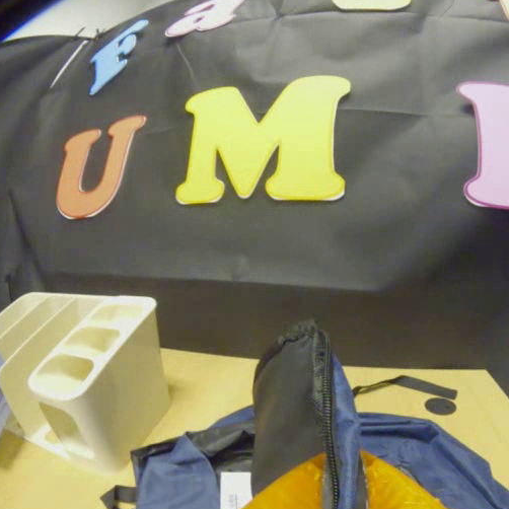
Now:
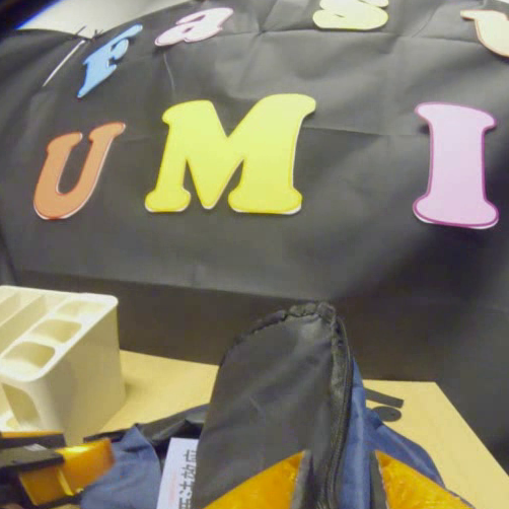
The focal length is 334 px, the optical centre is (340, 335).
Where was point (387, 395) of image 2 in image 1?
[441, 386]
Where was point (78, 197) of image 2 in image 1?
[103, 194]
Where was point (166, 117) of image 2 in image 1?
[189, 106]
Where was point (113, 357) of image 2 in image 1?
[154, 358]
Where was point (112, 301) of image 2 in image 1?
[149, 303]
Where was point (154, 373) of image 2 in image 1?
[199, 372]
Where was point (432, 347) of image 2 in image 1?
[484, 334]
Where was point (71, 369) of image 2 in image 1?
[111, 378]
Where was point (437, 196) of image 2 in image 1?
[488, 177]
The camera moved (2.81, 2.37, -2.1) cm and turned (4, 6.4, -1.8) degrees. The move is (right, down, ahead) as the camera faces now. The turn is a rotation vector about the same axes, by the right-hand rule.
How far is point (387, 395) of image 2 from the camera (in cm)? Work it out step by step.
Same point in image 1: (441, 386)
Lens distortion: too large to triangulate
Depth by eye ≈ 64.1 cm
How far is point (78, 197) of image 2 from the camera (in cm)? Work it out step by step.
Same point in image 1: (103, 194)
Lens distortion: too large to triangulate
Depth by eye ≈ 57.7 cm
